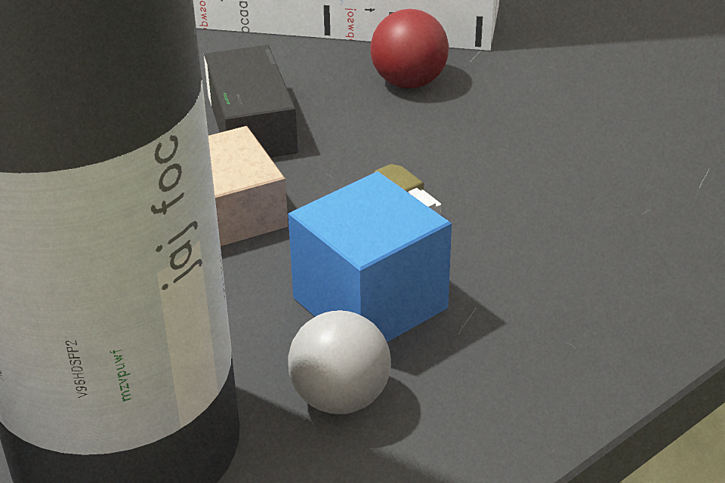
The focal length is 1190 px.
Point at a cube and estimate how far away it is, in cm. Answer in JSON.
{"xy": [371, 255], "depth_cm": 46.9}
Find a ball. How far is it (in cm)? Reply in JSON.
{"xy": [339, 362], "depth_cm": 44.2}
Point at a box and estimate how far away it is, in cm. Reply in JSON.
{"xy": [252, 97], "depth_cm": 60.1}
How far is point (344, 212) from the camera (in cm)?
49.2
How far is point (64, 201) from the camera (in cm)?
33.6
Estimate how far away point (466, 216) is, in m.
0.568
